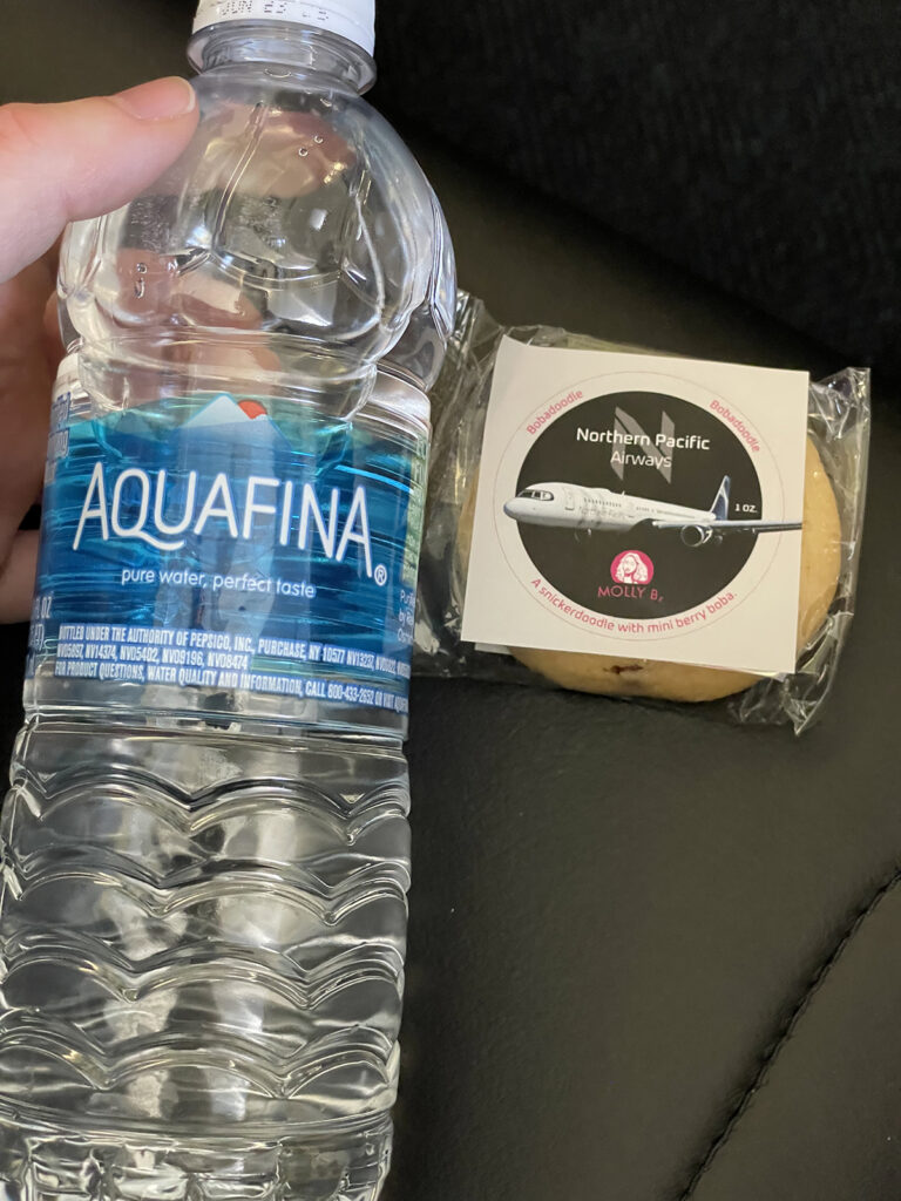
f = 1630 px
Would you mind estimating how wide the packaged cookie is? Round it. Say it as you would aloud.
Answer: Nine centimetres
Give your best guess for how wide the blue bottle label is. Round it. Say it as you would aloud.
Answer: Six centimetres
Sanity check: how long is the bottle neck really? Round it. Say it as you would aloud.
Answer: Three centimetres
I'd like the distance from the camera to the bottle neck. Round it. Say it as you would aloud.
Answer: Twenty-nine centimetres
